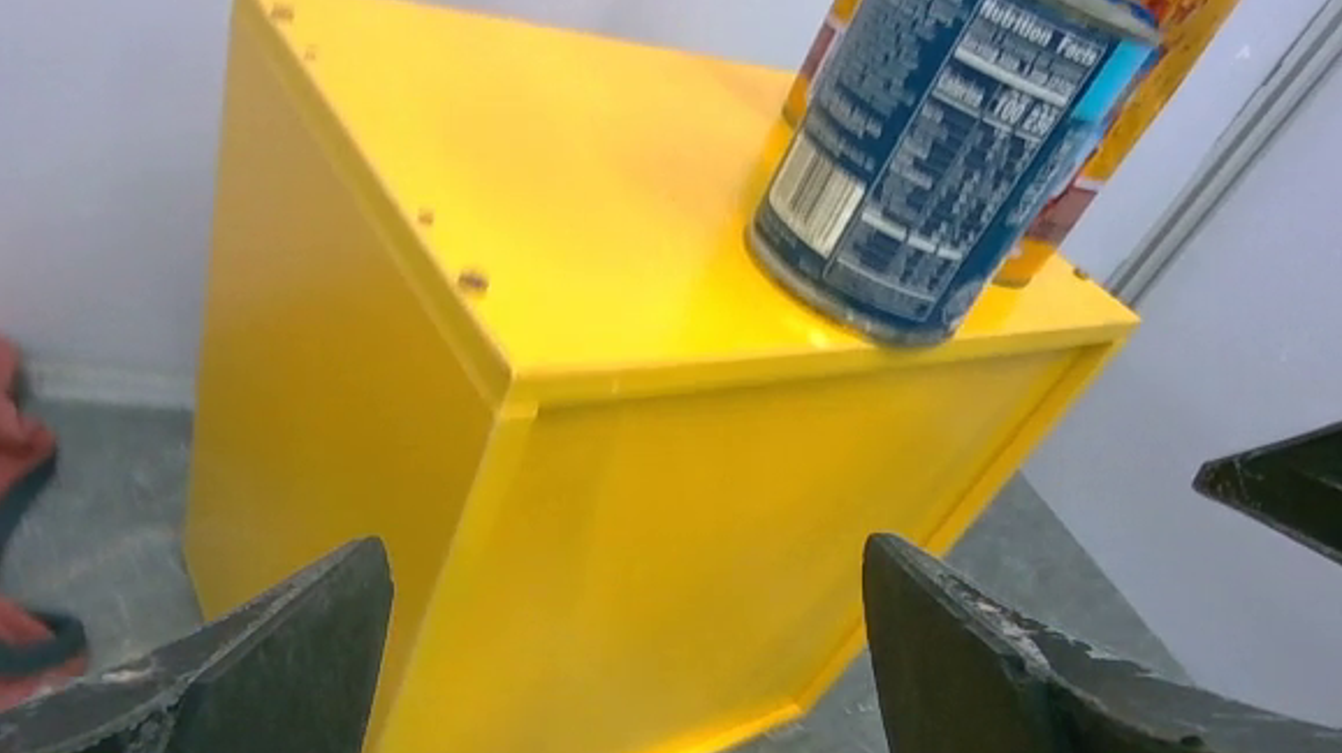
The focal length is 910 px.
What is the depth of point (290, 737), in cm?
10.5
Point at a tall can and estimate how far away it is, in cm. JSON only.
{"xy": [979, 70], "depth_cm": 24.7}
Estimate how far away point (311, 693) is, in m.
0.112
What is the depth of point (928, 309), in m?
0.293
